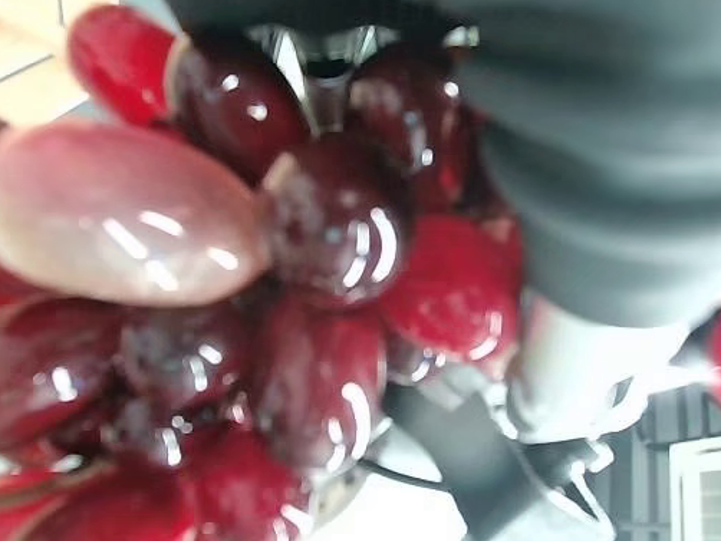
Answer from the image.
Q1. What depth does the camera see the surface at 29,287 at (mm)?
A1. about 85 mm

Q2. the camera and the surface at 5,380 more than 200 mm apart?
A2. no

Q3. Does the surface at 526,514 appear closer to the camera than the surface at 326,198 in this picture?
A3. no

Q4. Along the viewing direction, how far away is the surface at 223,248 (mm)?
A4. about 78 mm

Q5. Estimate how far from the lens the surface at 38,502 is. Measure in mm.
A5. about 84 mm

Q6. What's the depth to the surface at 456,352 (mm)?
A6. about 89 mm

